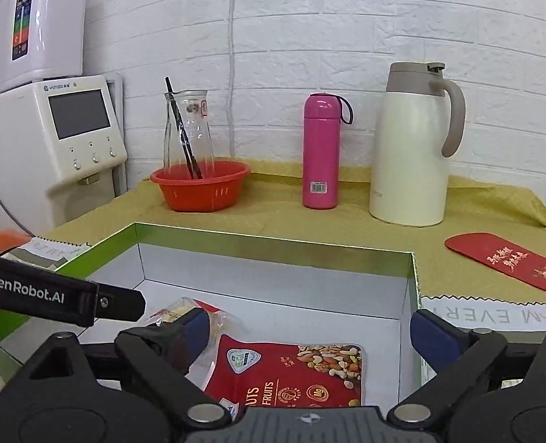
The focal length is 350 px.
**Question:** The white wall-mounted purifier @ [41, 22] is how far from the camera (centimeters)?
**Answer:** 53.7

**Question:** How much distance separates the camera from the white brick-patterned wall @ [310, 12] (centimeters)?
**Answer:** 57.6

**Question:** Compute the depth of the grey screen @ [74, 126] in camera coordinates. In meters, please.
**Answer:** 0.638

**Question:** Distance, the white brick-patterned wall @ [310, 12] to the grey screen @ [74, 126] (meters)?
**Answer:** 0.527

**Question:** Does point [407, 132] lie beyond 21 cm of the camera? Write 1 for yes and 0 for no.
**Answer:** 1

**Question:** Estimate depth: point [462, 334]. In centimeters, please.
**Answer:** 9.5

